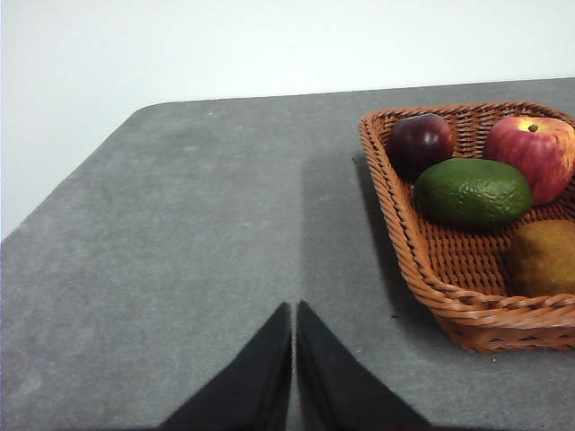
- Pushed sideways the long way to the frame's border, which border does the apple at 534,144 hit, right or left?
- Left
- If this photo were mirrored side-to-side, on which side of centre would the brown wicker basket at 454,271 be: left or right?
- Left
